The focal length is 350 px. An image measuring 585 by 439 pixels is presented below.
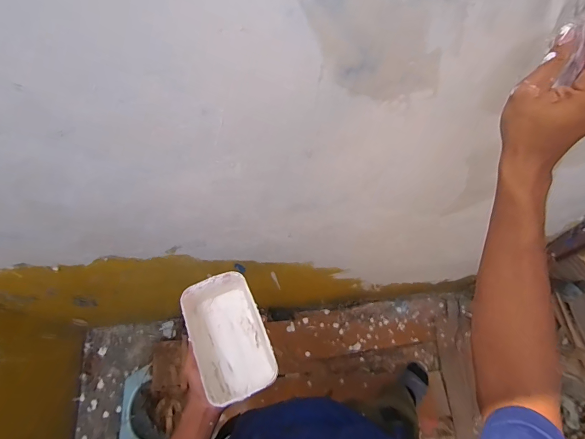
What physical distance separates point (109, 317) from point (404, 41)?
4.983 ft

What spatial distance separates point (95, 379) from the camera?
135.3cm

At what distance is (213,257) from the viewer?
84.4 cm

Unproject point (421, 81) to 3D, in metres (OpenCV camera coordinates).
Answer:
(0.156, -0.168, 0.425)

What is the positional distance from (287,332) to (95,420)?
2.555 ft

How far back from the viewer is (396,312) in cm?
149.2

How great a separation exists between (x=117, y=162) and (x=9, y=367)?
1097 mm

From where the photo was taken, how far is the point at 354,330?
149.2 centimetres

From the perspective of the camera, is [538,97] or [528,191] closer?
[538,97]

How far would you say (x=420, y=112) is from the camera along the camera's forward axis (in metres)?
0.470

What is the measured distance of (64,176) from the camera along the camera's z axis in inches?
20.95

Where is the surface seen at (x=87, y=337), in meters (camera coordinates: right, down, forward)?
(-0.823, 0.472, 1.402)

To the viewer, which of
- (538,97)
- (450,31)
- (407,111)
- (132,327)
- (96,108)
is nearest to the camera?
(538,97)

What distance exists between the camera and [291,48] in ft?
1.192

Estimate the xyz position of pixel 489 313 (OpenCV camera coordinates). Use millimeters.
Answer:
(203, 97, 359)

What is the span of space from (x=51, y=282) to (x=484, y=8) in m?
1.012

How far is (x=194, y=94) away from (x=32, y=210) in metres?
0.405

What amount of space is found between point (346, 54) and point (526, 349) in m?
0.343

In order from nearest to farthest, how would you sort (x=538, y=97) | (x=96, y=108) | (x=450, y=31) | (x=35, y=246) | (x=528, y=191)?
(x=538, y=97), (x=528, y=191), (x=450, y=31), (x=96, y=108), (x=35, y=246)

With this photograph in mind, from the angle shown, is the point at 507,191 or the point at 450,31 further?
the point at 450,31

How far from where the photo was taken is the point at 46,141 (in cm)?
46.8

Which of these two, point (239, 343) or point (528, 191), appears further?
point (239, 343)

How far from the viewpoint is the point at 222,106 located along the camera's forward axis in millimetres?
422
